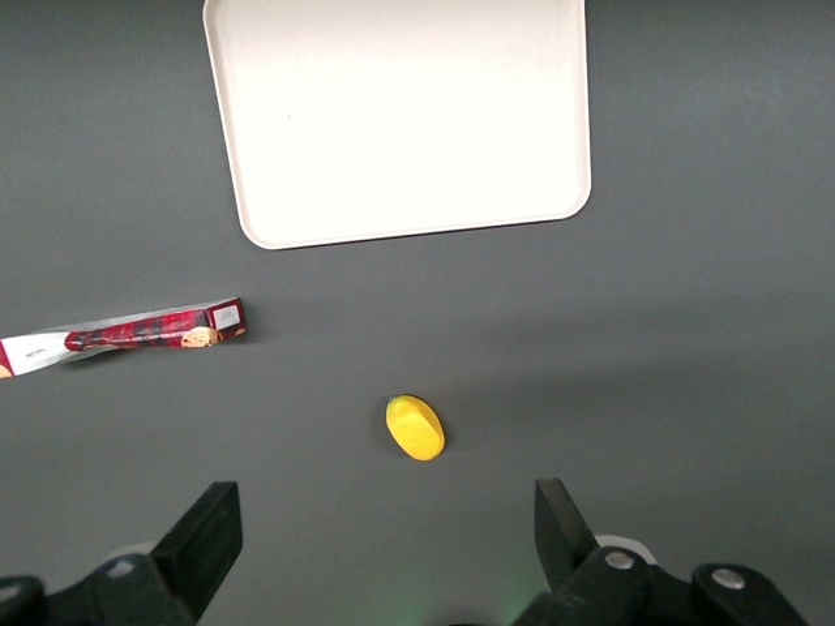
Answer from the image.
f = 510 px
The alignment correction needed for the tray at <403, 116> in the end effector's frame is 0.4 cm left and 20.1 cm up.
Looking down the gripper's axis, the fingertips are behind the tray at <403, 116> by 40.3 cm.
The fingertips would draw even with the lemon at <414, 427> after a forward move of 38.2 cm.
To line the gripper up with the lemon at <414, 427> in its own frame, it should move 0.7 cm right and 13.2 cm down.
